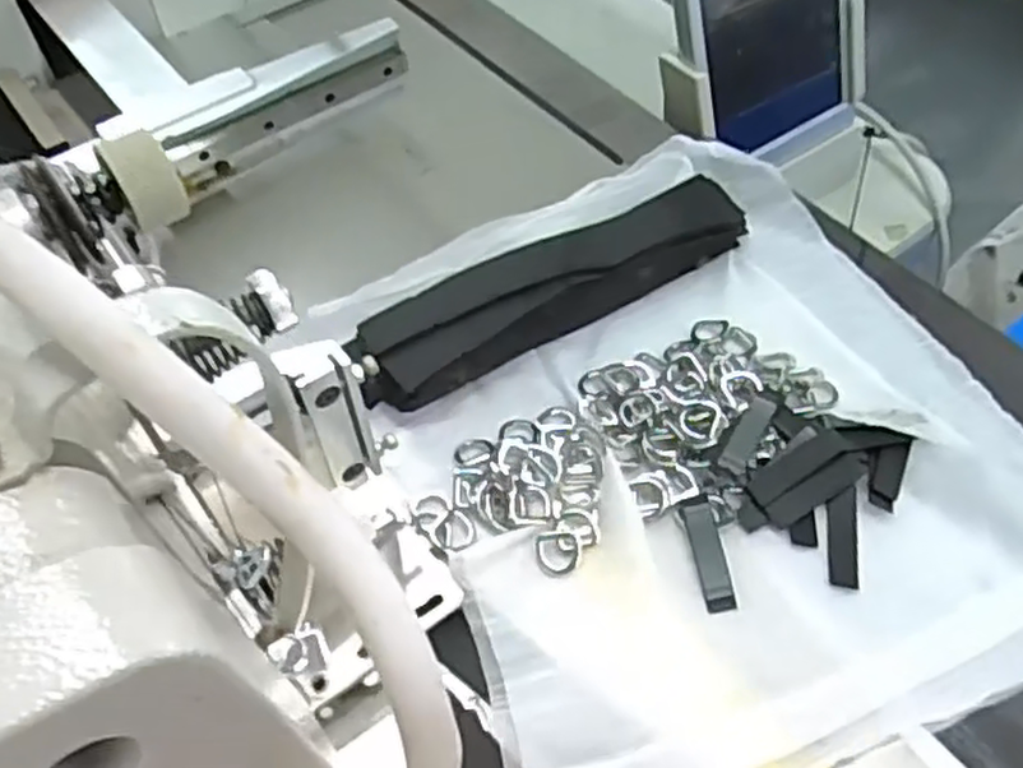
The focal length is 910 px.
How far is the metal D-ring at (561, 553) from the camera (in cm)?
38.6
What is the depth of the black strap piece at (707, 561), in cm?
38.3
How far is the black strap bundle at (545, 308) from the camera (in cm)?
46.2
